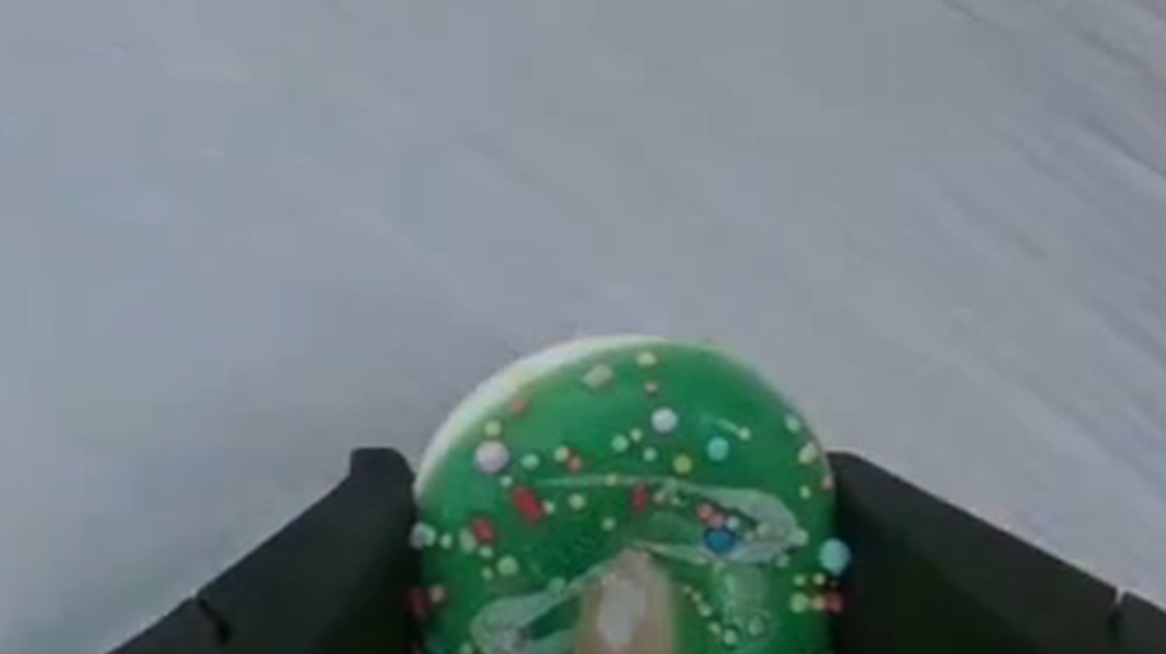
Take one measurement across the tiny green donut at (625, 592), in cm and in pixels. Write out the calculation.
Physical size ≈ 3.4 cm
Edge pixels: (418, 620), (828, 620)
Apparent size = 828 - 418 = 410 px
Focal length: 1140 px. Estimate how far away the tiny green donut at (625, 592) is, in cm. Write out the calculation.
Distance = focal length × physical size / apparent size = 1140 × 3.4 / 410 = 9.5 cm
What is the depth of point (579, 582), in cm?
9.1
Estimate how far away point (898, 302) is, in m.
0.198
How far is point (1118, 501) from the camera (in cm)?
19.0
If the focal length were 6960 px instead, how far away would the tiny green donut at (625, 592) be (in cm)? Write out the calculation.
Distance = focal length × physical size / apparent size = 6960 × 3.4 / 410 = 57.7 cm
